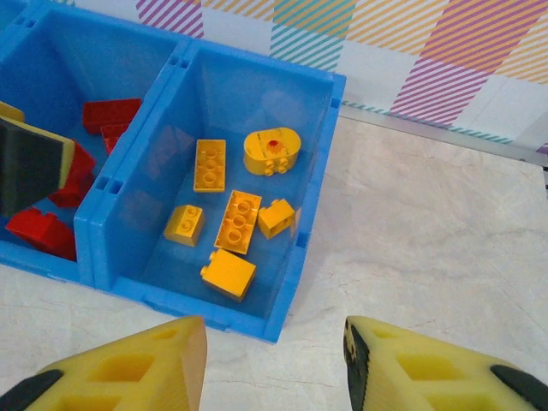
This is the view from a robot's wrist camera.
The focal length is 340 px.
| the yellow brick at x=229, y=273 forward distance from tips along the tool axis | 17.5 centimeters |
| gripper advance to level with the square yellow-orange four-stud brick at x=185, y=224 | 21.2 centimeters |
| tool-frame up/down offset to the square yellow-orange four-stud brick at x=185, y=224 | down 8.5 centimeters |
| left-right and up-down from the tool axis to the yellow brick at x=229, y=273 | left 3.9 centimeters and down 11.4 centimeters |
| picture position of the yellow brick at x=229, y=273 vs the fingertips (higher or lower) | higher |
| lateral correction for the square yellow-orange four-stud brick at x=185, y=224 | left 8.3 centimeters |
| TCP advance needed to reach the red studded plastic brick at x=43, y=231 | 16.8 centimeters |
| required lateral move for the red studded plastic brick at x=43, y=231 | left |
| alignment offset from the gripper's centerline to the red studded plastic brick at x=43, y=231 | left 18.9 centimeters and down 6.7 centimeters |
